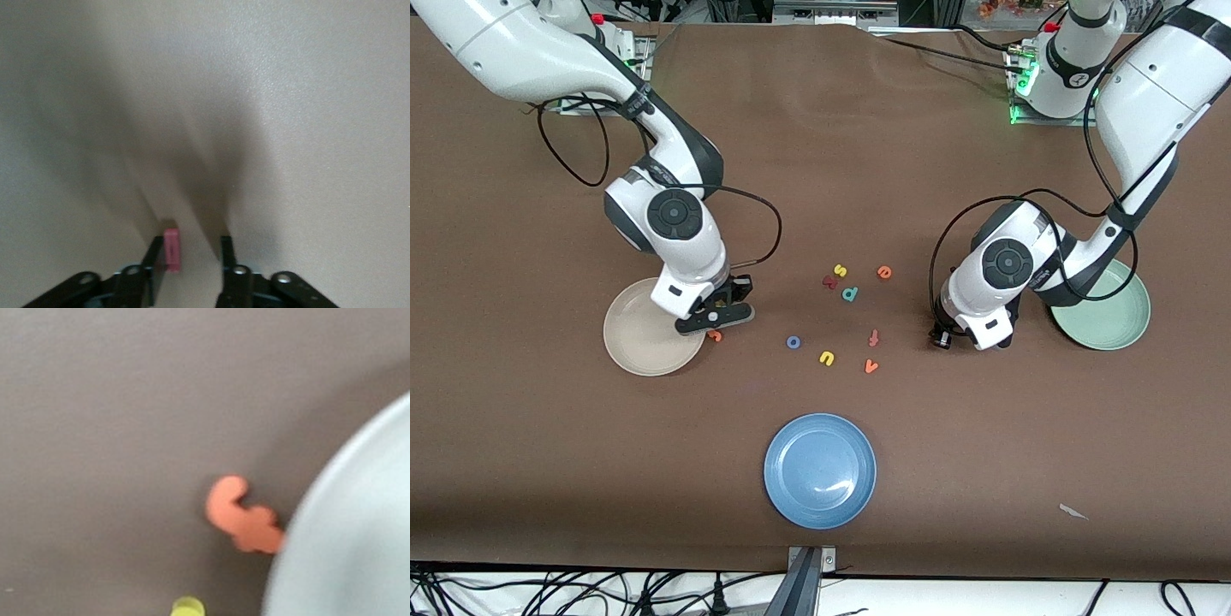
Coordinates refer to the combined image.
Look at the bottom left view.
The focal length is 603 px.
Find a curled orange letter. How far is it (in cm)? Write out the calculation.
Location: (244, 518)
Edge pixels: (227, 536), (259, 504)
Size in the image = √((259 - 227)² + (536 - 504)²) = 45 px
Physical size ≈ 1.6 cm
Distance from the camera = focal length × physical size / size in the image = 603 × 1.6 / 45 = 21.4 cm
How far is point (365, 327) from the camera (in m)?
0.208
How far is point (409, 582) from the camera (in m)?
0.216
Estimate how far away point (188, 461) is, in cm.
21.2
